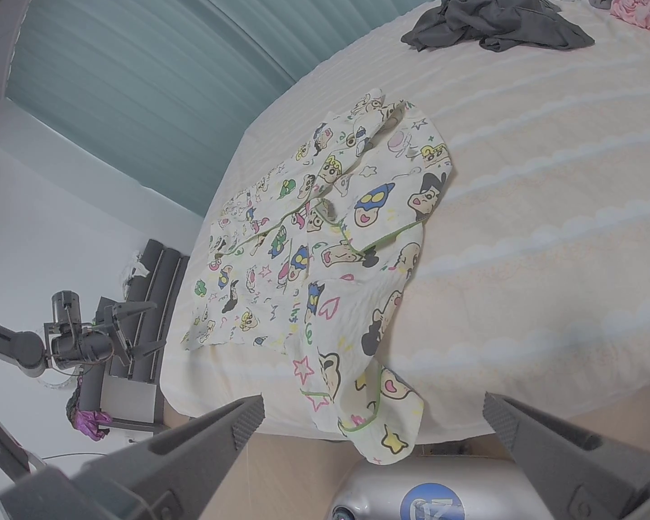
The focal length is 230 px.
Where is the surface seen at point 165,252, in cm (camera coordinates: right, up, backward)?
(-149.6, 9.3, -202.5)

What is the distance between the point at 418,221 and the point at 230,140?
2.033 metres

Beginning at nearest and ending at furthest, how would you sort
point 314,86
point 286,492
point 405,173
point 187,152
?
point 405,173 < point 286,492 < point 314,86 < point 187,152

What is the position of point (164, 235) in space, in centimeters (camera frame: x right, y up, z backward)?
(-152.7, 25.4, -205.9)

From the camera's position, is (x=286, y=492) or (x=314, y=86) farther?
(x=314, y=86)

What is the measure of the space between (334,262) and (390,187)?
0.316 feet

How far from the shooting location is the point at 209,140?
179.5 centimetres

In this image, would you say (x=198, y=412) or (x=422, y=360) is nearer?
(x=422, y=360)

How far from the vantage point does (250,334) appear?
32.8cm

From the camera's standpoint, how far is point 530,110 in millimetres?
179

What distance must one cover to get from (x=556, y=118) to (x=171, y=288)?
2.444m

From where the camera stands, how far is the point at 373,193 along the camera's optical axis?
242 mm

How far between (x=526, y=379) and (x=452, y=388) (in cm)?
5.6

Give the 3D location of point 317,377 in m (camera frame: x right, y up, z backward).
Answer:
(-0.010, -0.119, -0.223)

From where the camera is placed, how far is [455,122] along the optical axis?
0.247m

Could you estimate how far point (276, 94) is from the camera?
1.444m

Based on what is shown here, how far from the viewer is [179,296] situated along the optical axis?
0.757m

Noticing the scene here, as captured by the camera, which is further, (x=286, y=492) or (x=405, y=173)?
(x=286, y=492)

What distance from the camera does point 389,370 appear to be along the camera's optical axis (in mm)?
178

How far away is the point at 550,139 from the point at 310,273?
0.295 meters

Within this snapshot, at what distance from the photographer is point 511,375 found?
0.118 meters

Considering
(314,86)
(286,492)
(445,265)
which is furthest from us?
(314,86)

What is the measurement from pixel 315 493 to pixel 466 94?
1.062 m
